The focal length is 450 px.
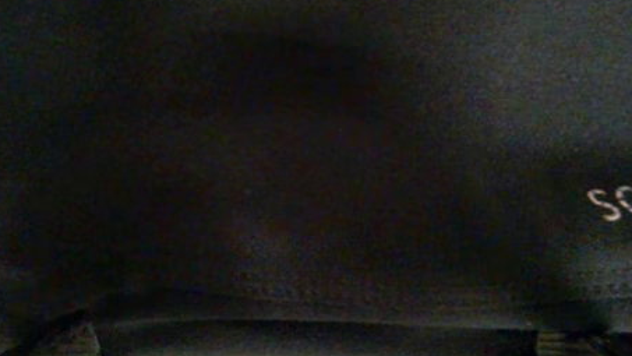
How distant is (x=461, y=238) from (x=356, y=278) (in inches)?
0.88

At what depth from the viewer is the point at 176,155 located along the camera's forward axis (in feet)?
0.28

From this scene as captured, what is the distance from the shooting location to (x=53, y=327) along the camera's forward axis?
0.09 meters

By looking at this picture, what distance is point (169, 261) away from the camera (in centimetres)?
8.7

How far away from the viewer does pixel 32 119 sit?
87 millimetres

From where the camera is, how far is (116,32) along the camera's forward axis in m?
0.09

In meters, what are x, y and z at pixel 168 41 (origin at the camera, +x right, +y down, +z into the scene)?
(-0.028, -0.026, 0.084)

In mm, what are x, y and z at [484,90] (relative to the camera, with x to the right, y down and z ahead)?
(33, -17, 87)

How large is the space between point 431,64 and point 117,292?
0.07 metres

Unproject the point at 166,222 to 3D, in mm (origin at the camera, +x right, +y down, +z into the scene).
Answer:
(-29, 9, 88)

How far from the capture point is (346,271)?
0.286 feet

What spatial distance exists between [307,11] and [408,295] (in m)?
0.06

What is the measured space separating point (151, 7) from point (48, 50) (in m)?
0.02

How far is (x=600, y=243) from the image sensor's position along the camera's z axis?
8.6cm

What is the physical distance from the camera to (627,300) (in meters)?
0.08

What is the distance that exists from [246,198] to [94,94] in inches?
1.38

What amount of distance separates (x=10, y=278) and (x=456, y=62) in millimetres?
96

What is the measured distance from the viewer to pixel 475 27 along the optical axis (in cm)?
8.4
